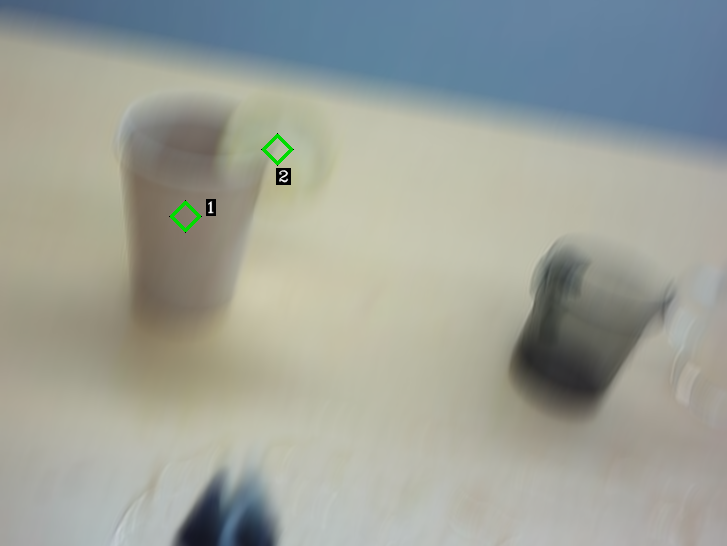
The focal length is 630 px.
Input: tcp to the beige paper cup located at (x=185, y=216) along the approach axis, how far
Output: 19.1 cm
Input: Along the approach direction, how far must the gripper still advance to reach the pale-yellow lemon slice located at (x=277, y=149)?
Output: 21.2 cm
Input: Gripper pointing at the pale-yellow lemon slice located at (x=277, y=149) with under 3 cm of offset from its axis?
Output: yes
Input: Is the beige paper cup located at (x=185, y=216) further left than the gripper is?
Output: yes
